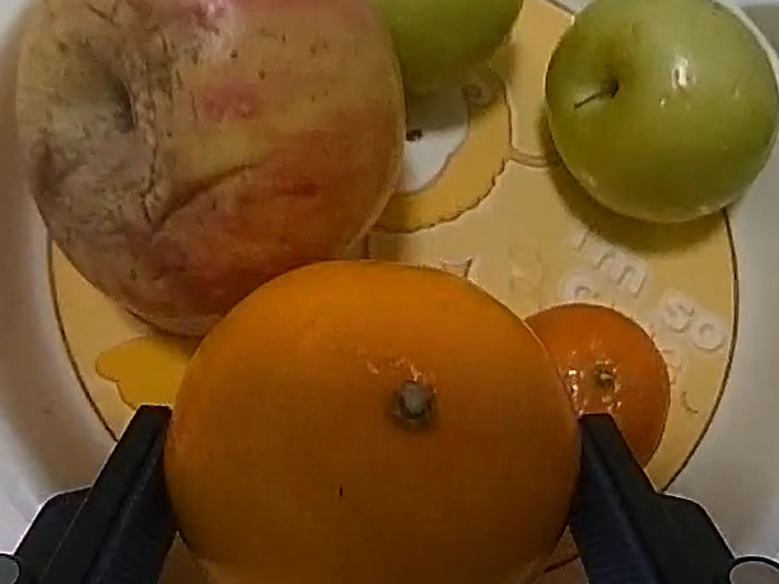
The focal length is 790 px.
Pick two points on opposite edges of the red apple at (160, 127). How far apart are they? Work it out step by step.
Actual size ≈ 6.5 cm
Endpoints: (34, 199), (374, 8)
Size in the image = √((374 − 34)² + (199 − 8)²) = 390 px
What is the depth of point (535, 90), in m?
0.198
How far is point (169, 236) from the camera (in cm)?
11.2
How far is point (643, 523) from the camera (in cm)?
8.4
